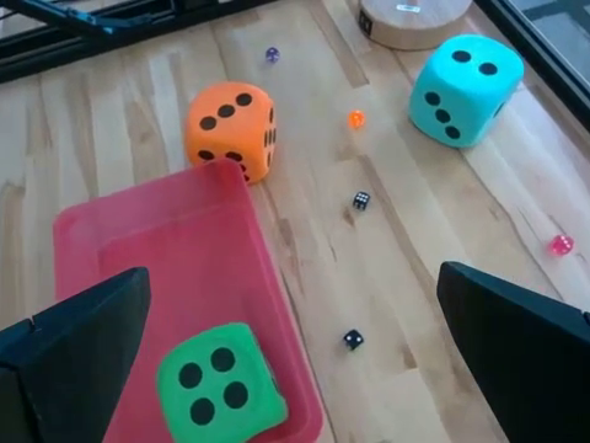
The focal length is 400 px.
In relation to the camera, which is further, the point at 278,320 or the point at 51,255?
the point at 51,255

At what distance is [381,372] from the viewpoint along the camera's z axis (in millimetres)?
352

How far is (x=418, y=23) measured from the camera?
0.497m

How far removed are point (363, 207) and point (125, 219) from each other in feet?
0.805

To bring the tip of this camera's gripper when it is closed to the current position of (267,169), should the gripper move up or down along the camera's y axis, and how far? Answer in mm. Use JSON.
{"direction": "up", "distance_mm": 74}

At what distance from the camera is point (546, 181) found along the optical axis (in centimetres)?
42.6

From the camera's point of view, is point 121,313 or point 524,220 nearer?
point 121,313

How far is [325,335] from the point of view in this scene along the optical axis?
1.208 ft

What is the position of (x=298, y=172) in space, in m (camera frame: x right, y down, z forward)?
(0.003, -0.054, 0.449)

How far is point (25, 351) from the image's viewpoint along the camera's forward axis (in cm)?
5.9

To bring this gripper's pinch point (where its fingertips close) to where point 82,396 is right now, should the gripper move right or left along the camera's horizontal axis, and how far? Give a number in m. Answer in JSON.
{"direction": "left", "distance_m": 0.042}

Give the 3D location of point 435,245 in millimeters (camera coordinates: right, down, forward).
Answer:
(137, 23, 402)

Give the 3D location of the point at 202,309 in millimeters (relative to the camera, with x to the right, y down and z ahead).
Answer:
(-91, 85, 384)

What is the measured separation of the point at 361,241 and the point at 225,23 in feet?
1.270

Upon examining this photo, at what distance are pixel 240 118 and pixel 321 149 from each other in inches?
4.42

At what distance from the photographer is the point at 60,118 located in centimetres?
51.0

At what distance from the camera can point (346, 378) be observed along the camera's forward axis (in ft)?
1.153

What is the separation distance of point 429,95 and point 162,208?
0.975ft

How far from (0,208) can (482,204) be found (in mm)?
542

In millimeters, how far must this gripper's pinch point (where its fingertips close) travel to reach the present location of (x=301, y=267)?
290

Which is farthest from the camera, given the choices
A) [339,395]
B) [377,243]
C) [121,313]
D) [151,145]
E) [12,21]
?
[12,21]

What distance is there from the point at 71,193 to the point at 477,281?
474 mm

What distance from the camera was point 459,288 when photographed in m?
0.101

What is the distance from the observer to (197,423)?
0.267 meters

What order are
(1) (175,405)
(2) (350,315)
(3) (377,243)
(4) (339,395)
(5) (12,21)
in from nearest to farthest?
(1) (175,405) < (4) (339,395) < (2) (350,315) < (3) (377,243) < (5) (12,21)

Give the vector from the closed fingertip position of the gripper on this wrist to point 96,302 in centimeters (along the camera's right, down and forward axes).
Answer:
(-4.3, -0.2, -3.1)
